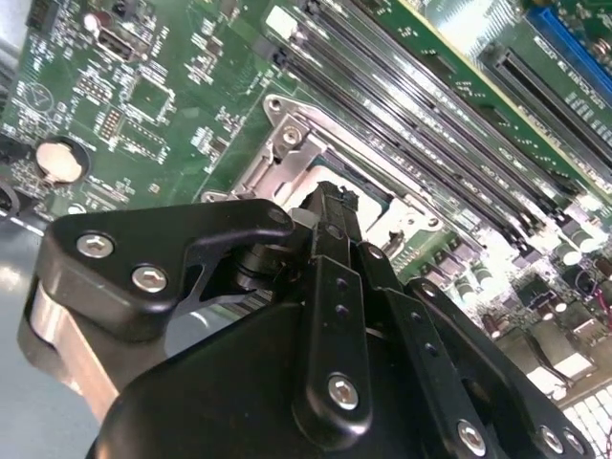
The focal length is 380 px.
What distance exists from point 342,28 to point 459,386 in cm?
12.8

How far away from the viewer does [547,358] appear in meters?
0.20

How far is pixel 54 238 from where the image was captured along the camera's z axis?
66 mm

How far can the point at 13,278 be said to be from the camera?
168 millimetres

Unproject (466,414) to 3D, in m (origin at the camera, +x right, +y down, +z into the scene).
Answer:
(0.030, 0.035, 0.070)

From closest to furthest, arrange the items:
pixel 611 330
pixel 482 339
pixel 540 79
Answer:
1. pixel 482 339
2. pixel 540 79
3. pixel 611 330

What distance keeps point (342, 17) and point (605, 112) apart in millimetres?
117

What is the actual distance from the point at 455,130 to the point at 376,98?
0.04 metres

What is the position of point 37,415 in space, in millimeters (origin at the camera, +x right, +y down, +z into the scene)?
(-188, 133, 265)

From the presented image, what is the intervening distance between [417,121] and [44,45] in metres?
0.16

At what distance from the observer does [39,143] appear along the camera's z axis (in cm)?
16.9

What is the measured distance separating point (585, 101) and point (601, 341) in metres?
0.13

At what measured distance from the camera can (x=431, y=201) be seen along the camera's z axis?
0.18 metres

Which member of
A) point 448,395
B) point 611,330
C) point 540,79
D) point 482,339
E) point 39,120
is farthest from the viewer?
point 611,330

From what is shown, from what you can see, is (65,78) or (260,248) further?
(65,78)

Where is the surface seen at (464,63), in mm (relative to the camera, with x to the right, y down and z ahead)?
(51, -52, 120)

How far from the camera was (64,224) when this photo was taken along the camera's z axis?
70mm

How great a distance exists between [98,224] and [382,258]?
0.279 feet

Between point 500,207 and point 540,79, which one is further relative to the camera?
point 500,207

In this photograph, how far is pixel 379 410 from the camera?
2.76 inches

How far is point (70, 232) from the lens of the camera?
0.07m

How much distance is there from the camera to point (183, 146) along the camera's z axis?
0.17 metres

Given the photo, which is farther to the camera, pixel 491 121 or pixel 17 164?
pixel 17 164
